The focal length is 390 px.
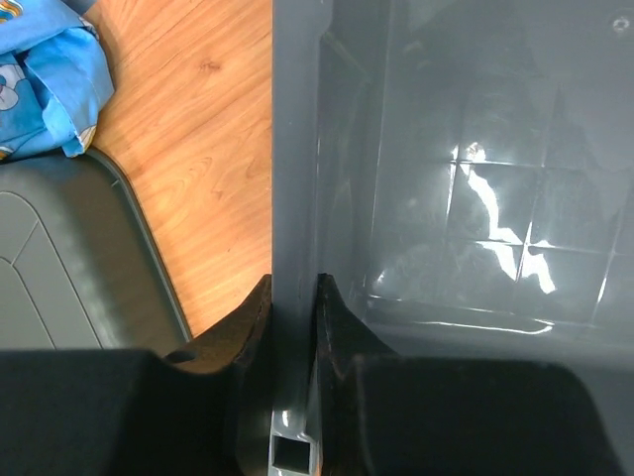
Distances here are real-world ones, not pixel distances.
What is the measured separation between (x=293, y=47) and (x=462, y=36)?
16.3cm

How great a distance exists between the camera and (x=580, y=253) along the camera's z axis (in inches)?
9.02

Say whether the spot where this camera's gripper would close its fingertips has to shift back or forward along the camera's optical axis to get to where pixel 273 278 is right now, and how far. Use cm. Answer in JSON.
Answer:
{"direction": "back", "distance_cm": 3.6}

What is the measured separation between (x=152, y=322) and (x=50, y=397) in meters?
0.309

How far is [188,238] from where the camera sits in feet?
1.059

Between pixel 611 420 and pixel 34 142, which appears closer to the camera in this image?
pixel 611 420

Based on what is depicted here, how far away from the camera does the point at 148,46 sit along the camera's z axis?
11.37 inches

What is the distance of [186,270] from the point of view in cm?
33.2

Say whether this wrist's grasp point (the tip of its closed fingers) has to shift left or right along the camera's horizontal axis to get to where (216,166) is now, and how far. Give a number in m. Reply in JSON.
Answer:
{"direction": "left", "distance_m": 0.070}

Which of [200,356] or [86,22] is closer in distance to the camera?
[200,356]

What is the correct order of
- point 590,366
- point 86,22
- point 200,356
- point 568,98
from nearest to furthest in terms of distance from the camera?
1. point 200,356
2. point 568,98
3. point 590,366
4. point 86,22

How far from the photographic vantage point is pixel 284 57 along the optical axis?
99 mm

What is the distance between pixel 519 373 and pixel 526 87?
22.7 cm

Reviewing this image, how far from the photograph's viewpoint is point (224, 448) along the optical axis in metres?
0.063

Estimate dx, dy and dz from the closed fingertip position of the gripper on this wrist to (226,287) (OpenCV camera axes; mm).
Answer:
(-68, 24, 177)

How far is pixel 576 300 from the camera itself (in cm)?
24.0

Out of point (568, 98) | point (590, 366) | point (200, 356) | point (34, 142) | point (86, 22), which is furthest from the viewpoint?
point (34, 142)

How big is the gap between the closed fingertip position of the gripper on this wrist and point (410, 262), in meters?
0.133

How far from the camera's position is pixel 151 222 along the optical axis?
1.076 feet

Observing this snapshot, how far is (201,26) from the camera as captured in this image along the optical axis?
0.903ft

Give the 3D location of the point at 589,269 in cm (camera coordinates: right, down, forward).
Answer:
(16.7, 2.0, 23.1)

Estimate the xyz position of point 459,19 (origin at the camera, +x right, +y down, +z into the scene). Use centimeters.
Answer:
(8.2, -12.2, 21.6)

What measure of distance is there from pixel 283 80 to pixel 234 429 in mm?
81

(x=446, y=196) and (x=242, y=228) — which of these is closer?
(x=446, y=196)

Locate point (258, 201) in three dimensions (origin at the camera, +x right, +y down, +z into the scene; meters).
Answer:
(-0.043, -0.026, 0.299)

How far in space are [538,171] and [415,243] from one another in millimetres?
83
